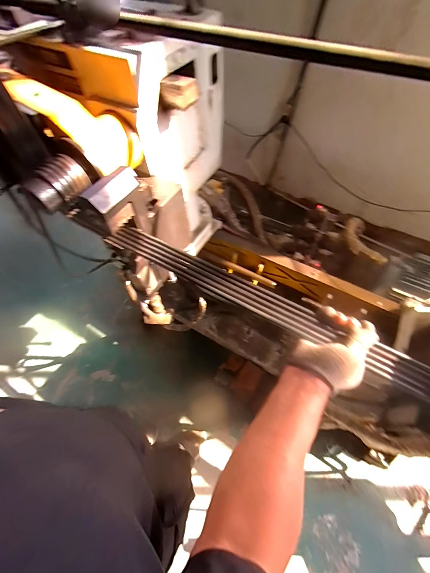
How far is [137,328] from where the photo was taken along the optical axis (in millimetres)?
1550

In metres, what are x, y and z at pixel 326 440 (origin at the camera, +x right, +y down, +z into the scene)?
(0.543, 0.749, 1.210)

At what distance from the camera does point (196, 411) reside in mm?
1301

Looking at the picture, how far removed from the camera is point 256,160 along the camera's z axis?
69.32 inches

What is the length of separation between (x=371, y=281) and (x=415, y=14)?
1.105 metres

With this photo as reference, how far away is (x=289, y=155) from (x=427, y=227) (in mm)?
977

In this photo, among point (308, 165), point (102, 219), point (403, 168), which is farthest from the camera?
point (308, 165)

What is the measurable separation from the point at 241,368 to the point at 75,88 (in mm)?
1289

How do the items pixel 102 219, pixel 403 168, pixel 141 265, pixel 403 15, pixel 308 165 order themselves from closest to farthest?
pixel 102 219
pixel 141 265
pixel 403 15
pixel 403 168
pixel 308 165

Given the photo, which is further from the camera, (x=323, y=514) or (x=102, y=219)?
(x=323, y=514)

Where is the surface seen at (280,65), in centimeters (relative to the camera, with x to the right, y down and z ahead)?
(32.7, -110.3, 124.0)

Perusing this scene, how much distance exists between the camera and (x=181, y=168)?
0.726 meters

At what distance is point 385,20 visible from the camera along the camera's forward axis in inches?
41.52

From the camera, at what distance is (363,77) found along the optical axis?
1313 mm

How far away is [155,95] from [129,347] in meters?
1.316

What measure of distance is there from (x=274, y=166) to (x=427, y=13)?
945mm

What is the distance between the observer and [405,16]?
1034mm

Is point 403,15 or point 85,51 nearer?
point 85,51

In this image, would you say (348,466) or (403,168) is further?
(403,168)

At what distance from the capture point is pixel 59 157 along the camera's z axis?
1.613 feet

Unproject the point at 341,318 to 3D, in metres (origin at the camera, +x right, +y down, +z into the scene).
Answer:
(0.212, 0.054, 0.417)

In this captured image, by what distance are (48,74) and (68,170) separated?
0.961 feet

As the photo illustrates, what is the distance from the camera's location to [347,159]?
5.373ft
